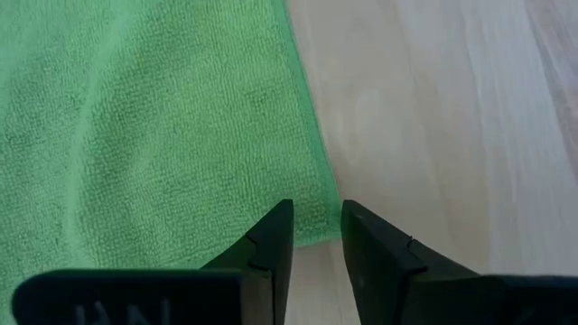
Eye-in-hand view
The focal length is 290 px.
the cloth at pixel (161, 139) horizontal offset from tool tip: left by 66 millimetres
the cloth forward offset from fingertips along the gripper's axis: 24 millimetres
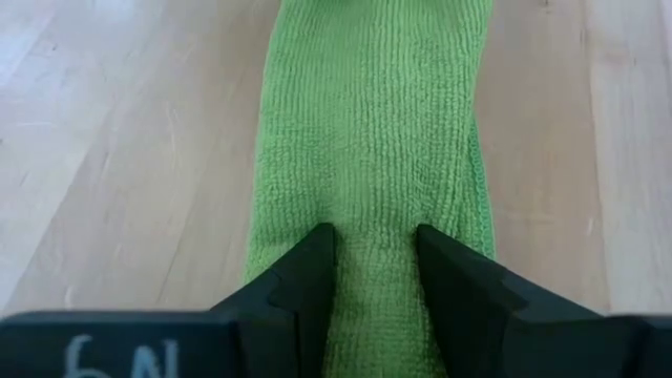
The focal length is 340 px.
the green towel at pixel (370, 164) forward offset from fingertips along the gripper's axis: 9 millimetres
